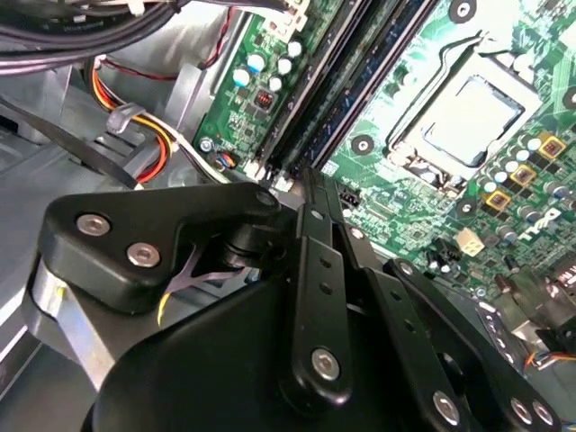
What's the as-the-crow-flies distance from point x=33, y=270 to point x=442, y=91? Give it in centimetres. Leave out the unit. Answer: 17.9
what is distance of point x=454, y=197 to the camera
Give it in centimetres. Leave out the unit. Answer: 20.6
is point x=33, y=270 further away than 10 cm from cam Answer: no
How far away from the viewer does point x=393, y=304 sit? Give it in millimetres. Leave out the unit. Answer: 91
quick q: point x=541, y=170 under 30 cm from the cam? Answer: yes
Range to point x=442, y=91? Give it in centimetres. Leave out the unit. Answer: 17.4
